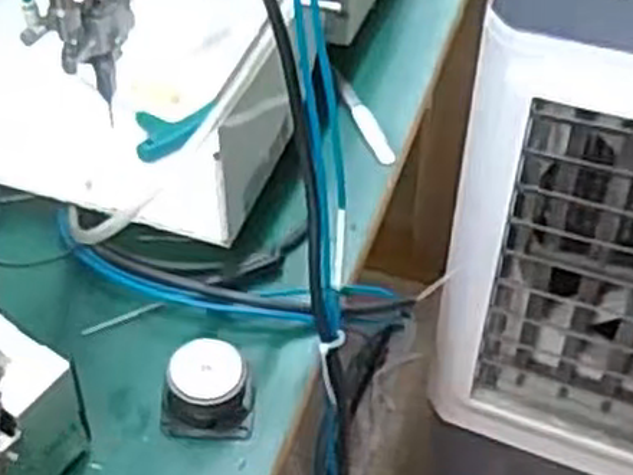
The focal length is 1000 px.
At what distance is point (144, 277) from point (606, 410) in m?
0.50

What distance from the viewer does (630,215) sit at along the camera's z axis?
0.80 m

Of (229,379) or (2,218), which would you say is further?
(2,218)

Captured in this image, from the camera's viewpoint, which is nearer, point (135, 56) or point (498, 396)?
point (135, 56)

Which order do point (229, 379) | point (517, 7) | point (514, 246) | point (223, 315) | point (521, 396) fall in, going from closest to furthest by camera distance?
point (229, 379) < point (223, 315) < point (517, 7) < point (514, 246) < point (521, 396)

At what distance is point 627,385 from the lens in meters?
0.93

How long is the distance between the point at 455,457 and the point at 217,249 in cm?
61.2

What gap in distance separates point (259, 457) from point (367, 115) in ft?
0.93

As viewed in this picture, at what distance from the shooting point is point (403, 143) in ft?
2.41

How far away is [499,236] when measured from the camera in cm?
81.3

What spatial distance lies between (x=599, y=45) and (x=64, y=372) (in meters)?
0.40

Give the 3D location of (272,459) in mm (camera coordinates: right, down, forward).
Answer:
(-25, 121, 555)

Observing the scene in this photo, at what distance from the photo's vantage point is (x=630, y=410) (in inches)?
36.97

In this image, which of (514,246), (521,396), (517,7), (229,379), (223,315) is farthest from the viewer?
(521,396)

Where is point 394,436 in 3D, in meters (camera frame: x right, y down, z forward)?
(0.102, 0.270, 1.406)

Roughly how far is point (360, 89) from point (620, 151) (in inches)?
7.75

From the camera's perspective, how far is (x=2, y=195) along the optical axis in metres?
0.66

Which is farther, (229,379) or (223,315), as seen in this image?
(223,315)

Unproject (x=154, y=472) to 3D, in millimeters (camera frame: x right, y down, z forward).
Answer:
(-89, 128, 545)

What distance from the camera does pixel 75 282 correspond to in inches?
24.61

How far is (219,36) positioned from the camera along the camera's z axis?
709mm

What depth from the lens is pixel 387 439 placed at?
140.7cm

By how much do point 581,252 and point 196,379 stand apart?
15.65 inches
